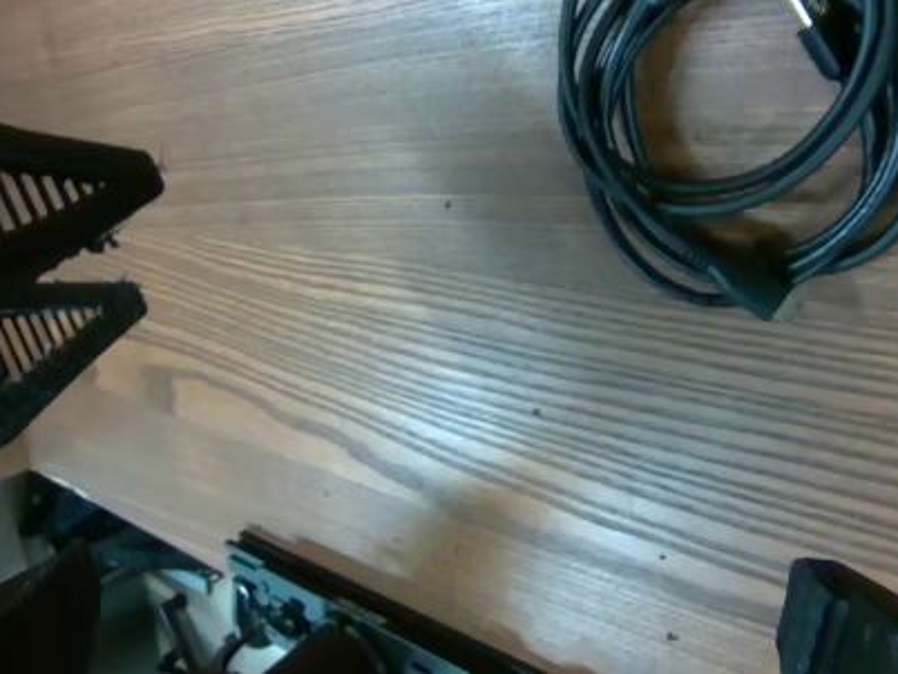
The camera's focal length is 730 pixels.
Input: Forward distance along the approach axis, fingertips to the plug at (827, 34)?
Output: 17.3 cm
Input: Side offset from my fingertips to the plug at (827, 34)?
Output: right: 11.7 cm
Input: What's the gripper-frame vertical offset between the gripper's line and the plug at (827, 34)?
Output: up: 6.1 cm
